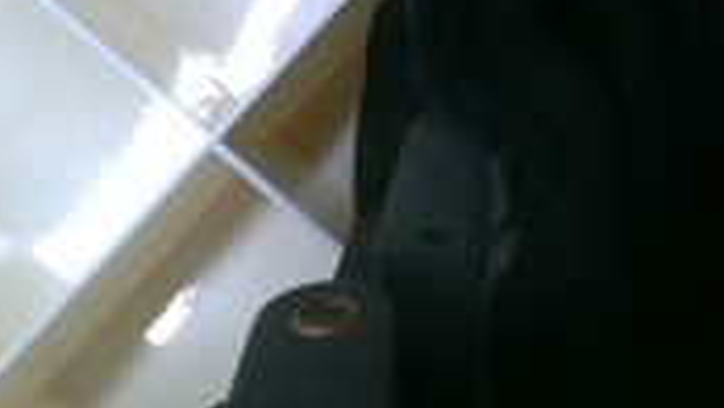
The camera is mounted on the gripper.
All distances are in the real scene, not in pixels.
<question>how far between pixel (114,401) and pixel (268,268)</question>
<answer>3.4 cm</answer>
<question>how far is pixel (168,293) from pixel (251,72) in real life</question>
<answer>4.0 cm</answer>
<question>Looking at this photo, what's the depth of pixel (251,72)?</question>
<answer>15.9 cm</answer>
<question>Checking: how far is pixel (339,89) from my camera right now?</question>
<answer>15.8 cm</answer>
<question>Length of the straight line joining pixel (339,89) and pixel (201,368)?</question>
<answer>5.3 cm</answer>
